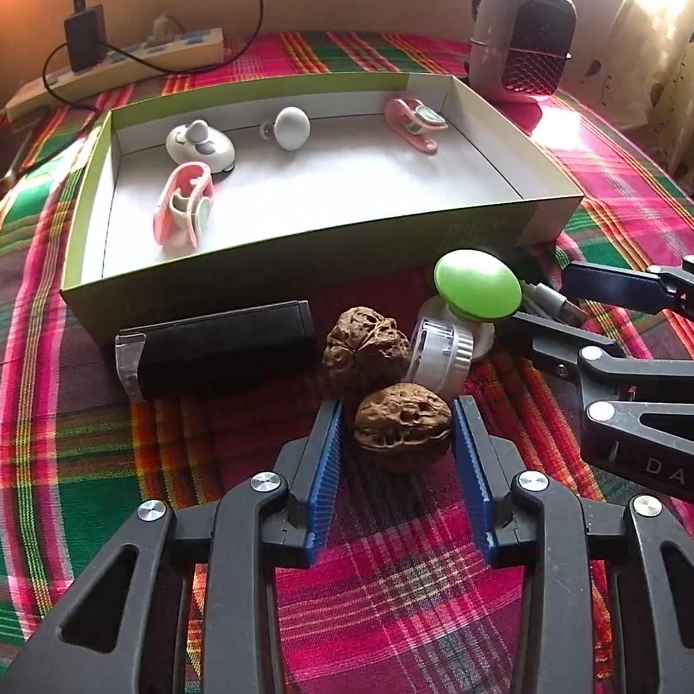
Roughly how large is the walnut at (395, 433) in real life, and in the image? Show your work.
Actual size ≈ 2.7 cm
Edge pixels: (371, 458), (435, 394)
Size in pixels = √((435 − 371)² + (458 − 394)²) = 91 px
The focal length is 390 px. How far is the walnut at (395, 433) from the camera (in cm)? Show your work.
Distance = focal length × actual size ÷ size in pixels = 390 × 2.7 ÷ 91 = 11.6 cm
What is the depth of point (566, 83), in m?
0.606
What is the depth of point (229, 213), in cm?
17.4
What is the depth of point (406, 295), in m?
0.165
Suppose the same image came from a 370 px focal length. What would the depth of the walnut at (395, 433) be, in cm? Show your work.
Distance = focal length × actual size ÷ size in pixels = 370 × 2.7 ÷ 91 = 11.0 cm
